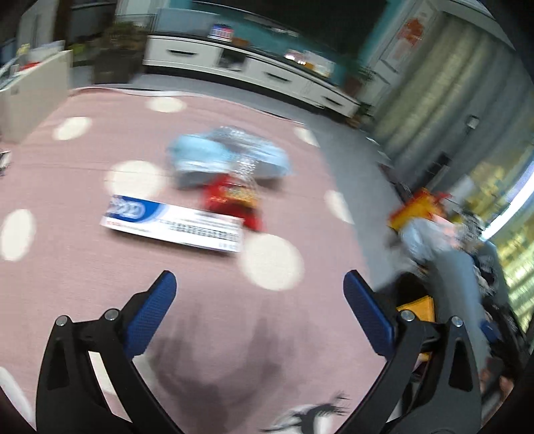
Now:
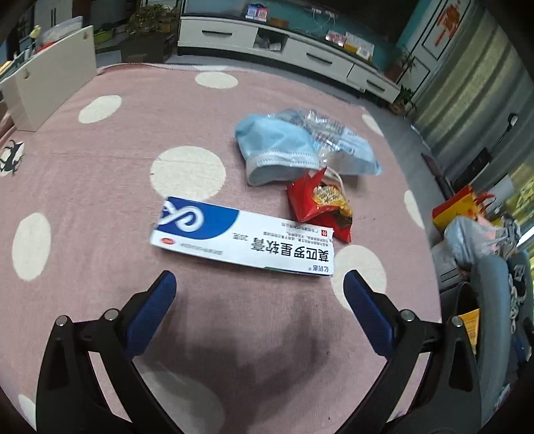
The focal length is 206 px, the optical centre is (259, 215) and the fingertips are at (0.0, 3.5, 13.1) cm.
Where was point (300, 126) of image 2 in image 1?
[219, 142]
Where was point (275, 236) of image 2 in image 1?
[193, 222]
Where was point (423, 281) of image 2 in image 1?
[344, 267]
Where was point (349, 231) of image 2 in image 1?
[260, 222]
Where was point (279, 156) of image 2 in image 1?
[196, 165]
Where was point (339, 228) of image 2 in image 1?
[250, 219]
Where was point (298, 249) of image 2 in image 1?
[210, 232]
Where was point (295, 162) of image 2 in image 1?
[210, 169]
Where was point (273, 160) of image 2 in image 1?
[191, 167]
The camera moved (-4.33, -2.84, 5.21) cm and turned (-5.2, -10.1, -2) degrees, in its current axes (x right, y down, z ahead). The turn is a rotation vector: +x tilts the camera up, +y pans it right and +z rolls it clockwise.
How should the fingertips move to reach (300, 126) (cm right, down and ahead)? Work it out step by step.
In image 1: (219, 142)
Lens distortion: too large to triangulate
Depth ≈ 17.6 cm
Right of the camera ≈ 3.8 cm
Down from the camera ≈ -8.2 cm
Offset = (right, down, depth) − fingertips = (3.8, -8.2, 17.6) − (0.0, 3.5, 13.1) = (3.8, -11.7, 4.5) cm
If I closed now, would that point be between the fingertips? no
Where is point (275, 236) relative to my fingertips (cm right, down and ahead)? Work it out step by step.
In image 1: (193, 222)
Lens distortion: too large to triangulate
Depth ≈ 14.7 cm
Right of the camera = (x − centre x) × depth ÷ focal length = (275 − 259) × 14.7 ÷ 206 = 1.1 cm
Down from the camera = (y − centre y) × depth ÷ focal length = (236 − 215) × 14.7 ÷ 206 = 1.5 cm
Offset = (right, down, depth) − fingertips = (1.1, 1.5, 14.7) − (0.0, 3.5, 13.1) = (1.1, -2.0, 1.6) cm
If I closed now, would that point be between the fingertips? no
